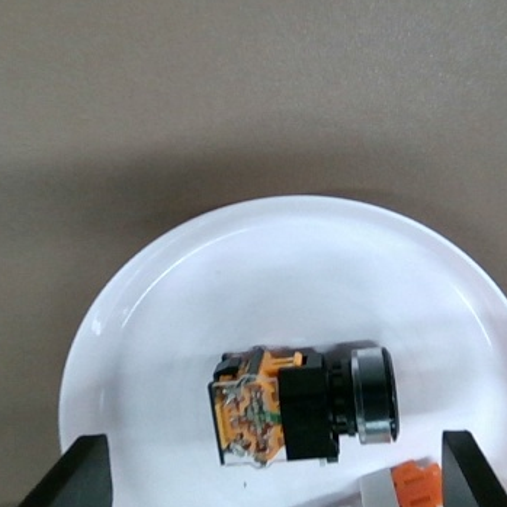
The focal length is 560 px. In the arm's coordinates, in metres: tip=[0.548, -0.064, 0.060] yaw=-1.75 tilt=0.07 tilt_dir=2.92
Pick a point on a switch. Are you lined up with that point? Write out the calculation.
Switch: pixel (302, 404)
Spot straight below the gripper: (282, 379)
Error right in the image ≈ 0.008 m
Error up in the image ≈ -0.008 m
Image right, in the arm's axes = (cos(yaw), sin(yaw)) = (cos(-1.75), sin(-1.75)) = (-0.178, -0.984)
Image up, in the arm's axes = (-sin(yaw), cos(yaw)) = (0.984, -0.178)
Move = error right × image right + error up × image up = 0.008 × (-0.178, -0.984) + (-0.008) × (0.984, -0.178) = (-0.009, -0.006) m
New position = tip + move = (0.548, -0.064) + (-0.009, -0.006) = (0.539, -0.070) m
Length of the move = √((-0.009)² + (-0.006)²) = 0.011 m
Lined up (within 0.02 m)? 0.011 < 0.02, so yes
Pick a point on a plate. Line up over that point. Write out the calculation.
Plate: pixel (281, 272)
Spot straight below the gripper: (282, 379)
Error right in the image ≈ 0.000 m
Error up in the image ≈ 0.036 m
Image right, in the arm's axes = (cos(yaw), sin(yaw)) = (cos(-1.75), sin(-1.75)) = (-0.178, -0.984)
Image up, in the arm's axes = (-sin(yaw), cos(yaw)) = (0.984, -0.178)
Move = error right × image right + error up × image up = 0.000 × (-0.178, -0.984) + 0.036 × (0.984, -0.178) = (0.035, -0.006) m
New position = tip + move = (0.548, -0.064) + (0.035, -0.006) = (0.583, -0.070) m
Length of the move = √(0.035² + (-0.006)²) = 0.036 m
Already lined up (within 0.02 m)? 0.036 ≥ 0.02, so no
